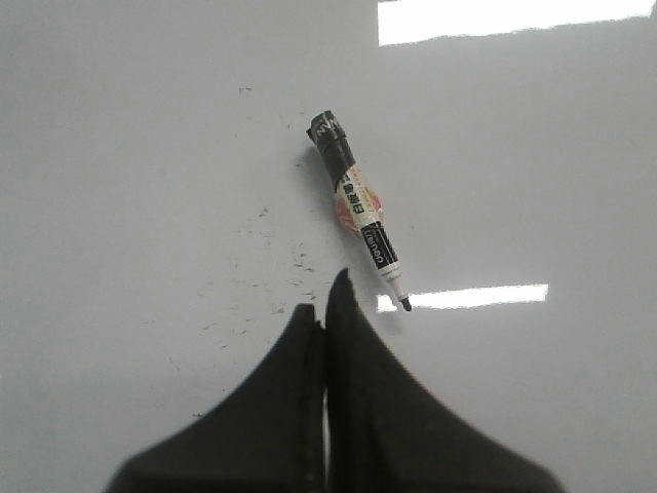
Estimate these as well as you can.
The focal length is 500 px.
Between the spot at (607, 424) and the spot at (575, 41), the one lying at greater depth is the spot at (575, 41).
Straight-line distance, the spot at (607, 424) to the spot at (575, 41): 26.0 cm.
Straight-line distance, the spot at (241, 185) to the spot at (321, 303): 9.8 cm.
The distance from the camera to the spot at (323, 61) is 36.7 cm.
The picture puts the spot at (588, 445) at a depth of 30.9 cm.
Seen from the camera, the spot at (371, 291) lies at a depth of 33.3 cm.
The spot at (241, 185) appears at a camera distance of 34.9 cm.
